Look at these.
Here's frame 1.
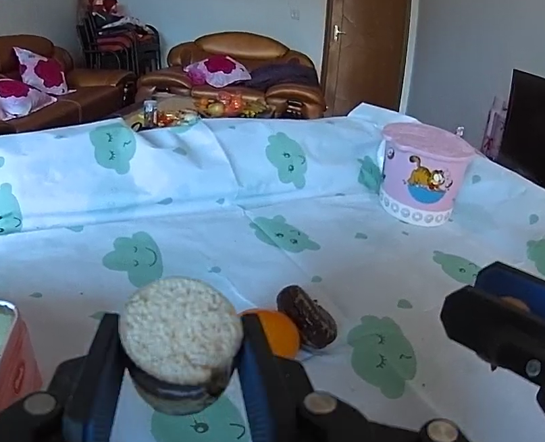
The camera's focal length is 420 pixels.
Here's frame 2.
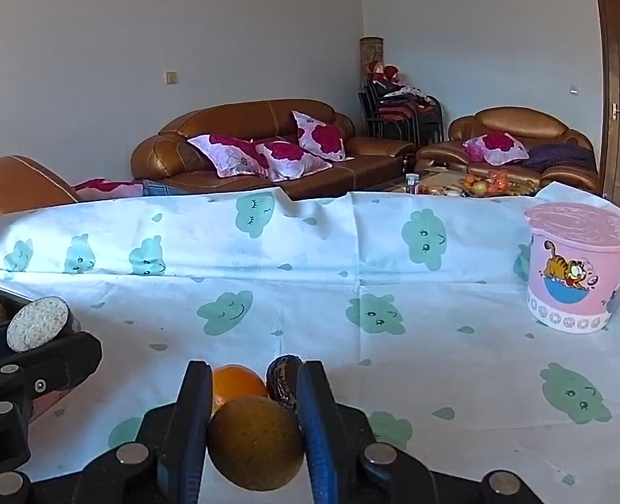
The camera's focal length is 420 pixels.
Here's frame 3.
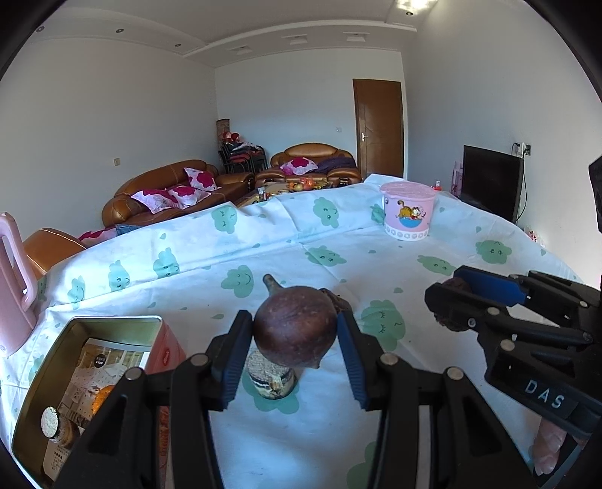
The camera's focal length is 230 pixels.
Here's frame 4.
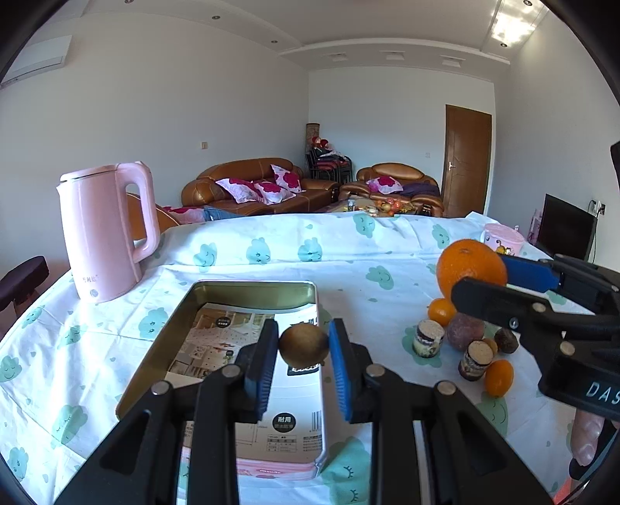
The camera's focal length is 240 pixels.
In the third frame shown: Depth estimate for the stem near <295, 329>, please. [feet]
0.3

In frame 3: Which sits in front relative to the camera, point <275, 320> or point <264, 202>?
point <275, 320>

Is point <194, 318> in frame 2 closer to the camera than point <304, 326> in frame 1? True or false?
False.

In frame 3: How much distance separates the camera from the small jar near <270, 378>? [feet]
0.5

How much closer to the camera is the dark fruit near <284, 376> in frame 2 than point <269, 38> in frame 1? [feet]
12.0

